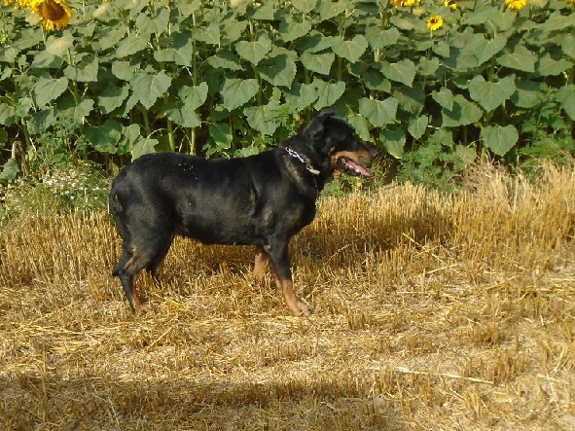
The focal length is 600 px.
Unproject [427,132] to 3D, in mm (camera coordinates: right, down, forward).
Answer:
(1739, -1025, 7488)

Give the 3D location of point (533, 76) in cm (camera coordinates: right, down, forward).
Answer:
(307, -174, 759)

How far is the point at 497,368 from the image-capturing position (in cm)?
365

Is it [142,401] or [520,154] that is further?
[520,154]

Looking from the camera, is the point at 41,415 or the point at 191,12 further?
the point at 191,12

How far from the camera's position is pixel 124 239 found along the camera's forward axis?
4.45 meters

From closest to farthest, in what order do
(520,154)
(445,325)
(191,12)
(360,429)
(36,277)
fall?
1. (360,429)
2. (445,325)
3. (36,277)
4. (191,12)
5. (520,154)

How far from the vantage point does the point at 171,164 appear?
4385mm

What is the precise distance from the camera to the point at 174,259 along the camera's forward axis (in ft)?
17.5

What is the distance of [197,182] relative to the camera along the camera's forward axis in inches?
172

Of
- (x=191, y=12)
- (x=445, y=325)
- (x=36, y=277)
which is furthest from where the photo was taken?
(x=191, y=12)

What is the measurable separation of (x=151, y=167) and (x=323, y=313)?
1.69 meters

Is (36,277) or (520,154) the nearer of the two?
(36,277)

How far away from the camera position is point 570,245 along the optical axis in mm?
5464

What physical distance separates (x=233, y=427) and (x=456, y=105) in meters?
5.31

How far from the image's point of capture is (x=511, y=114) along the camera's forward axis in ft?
25.2

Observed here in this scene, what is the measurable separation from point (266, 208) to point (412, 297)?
56.4 inches

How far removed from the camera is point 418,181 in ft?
22.9

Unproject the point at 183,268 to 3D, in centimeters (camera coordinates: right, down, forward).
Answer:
(-93, 47, 526)

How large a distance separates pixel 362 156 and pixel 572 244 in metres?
2.44

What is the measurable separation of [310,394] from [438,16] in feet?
18.6

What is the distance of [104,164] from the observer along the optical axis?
756cm

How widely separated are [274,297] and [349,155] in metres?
1.29
